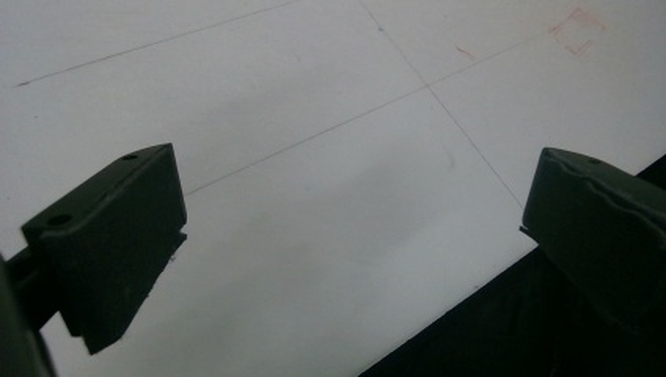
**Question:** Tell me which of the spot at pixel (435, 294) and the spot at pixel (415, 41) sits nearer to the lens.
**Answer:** the spot at pixel (435, 294)

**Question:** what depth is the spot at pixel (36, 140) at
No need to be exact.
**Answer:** 161 millimetres

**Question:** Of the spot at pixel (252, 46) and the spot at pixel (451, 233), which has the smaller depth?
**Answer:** the spot at pixel (451, 233)

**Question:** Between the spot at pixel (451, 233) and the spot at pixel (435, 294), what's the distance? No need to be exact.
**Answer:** 32 millimetres

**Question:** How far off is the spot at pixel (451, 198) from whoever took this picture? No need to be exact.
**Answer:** 180 millimetres

